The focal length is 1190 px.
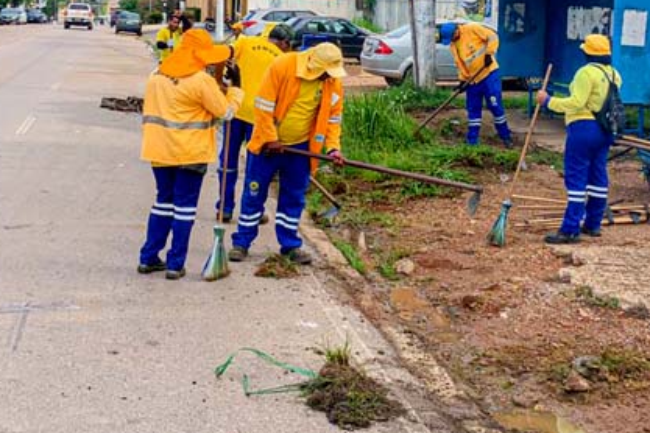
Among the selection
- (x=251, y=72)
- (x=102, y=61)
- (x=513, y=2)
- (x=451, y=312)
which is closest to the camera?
(x=451, y=312)

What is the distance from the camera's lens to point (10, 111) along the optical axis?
719 inches

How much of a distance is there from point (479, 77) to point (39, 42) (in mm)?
33097

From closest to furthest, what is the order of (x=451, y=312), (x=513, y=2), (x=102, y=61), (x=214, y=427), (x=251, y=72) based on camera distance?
1. (x=214, y=427)
2. (x=451, y=312)
3. (x=251, y=72)
4. (x=513, y=2)
5. (x=102, y=61)

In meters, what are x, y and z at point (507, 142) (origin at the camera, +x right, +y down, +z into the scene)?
(2.33, -0.95, 15.03)

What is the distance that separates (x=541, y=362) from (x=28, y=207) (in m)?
5.40

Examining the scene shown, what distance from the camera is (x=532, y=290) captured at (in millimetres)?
8427

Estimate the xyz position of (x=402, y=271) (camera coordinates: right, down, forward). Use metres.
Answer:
(0.61, 0.43, 9.21)

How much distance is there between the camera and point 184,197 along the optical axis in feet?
26.7

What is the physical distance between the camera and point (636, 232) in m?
10.4

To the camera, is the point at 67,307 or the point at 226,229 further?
the point at 226,229

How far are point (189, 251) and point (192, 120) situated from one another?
5.21 ft

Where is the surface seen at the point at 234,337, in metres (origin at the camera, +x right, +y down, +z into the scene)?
(-0.52, 0.70, 6.94)

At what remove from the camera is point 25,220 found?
10005mm

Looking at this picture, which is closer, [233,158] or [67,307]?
[67,307]

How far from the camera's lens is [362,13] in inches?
1827

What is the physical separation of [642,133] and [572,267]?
229 inches

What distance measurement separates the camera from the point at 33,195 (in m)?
11.2

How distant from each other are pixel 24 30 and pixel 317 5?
18.5 m

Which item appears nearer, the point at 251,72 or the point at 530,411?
the point at 530,411

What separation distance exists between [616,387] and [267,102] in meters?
3.42

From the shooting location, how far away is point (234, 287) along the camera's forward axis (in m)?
8.19

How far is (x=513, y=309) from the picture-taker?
7994 millimetres
